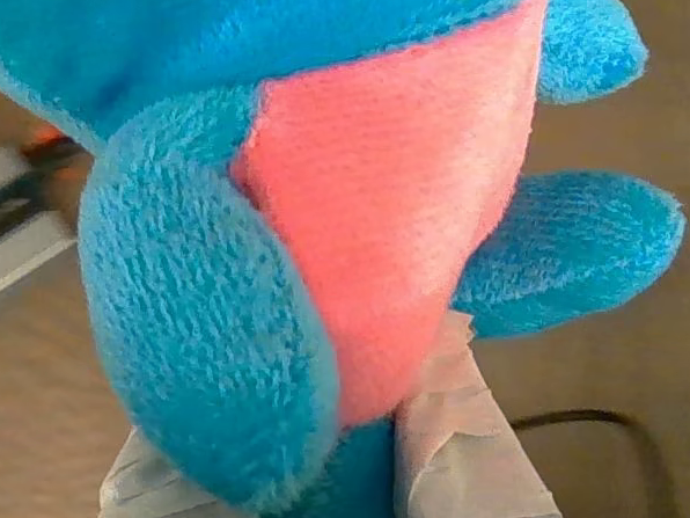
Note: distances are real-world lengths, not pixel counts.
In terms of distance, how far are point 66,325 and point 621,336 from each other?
0.49 m

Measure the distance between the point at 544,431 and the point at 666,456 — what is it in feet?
0.37

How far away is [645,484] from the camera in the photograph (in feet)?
2.27

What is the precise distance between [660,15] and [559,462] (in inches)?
16.56

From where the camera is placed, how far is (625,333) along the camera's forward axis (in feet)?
2.32

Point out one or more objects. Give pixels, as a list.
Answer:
- pink-red shirt (306, 119)

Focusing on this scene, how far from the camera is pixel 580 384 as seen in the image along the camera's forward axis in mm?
692

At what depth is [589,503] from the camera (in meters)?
0.68

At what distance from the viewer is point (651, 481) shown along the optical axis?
2.275 feet

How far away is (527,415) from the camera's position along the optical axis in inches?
26.75

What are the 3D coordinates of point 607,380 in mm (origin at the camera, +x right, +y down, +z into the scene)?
(227, 109, 698)

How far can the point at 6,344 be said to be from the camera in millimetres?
590

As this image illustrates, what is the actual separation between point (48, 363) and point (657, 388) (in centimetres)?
53.3

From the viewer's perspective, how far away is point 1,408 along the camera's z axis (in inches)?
22.90

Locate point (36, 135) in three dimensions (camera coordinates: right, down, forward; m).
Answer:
(-0.269, -0.108, 0.631)
